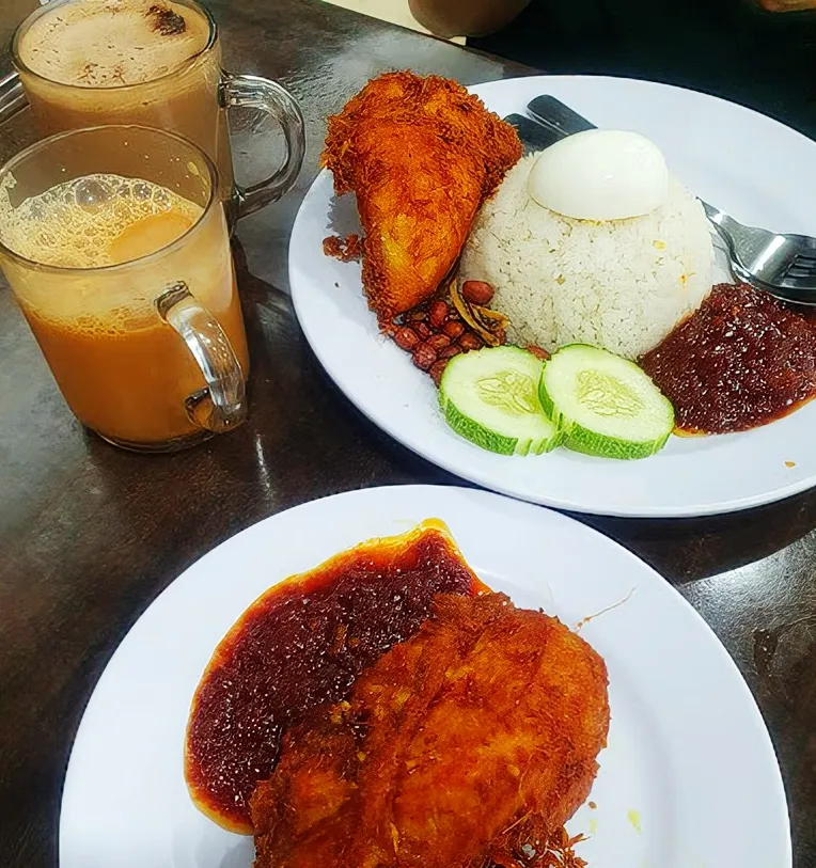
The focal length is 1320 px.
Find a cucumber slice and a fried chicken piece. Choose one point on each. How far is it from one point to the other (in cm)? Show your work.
Cucumber slice: pixel (605, 404), depth ≈ 48.3 cm
Fried chicken piece: pixel (414, 178), depth ≈ 52.0 cm
Offset in the image plane ≈ 11.3 cm
Depth offset = 52.0 - 48.3 = 3.7 cm
Distance = √(offset in the image plane² + depth offset²) = √(11.3² + 3.7²) = 11.9 cm
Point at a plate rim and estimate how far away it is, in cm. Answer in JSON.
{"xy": [549, 516], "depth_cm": 45.2}
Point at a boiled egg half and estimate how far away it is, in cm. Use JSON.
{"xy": [600, 176], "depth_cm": 52.1}
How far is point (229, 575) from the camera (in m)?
0.44
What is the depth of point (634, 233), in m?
0.54
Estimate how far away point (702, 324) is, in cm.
53.6
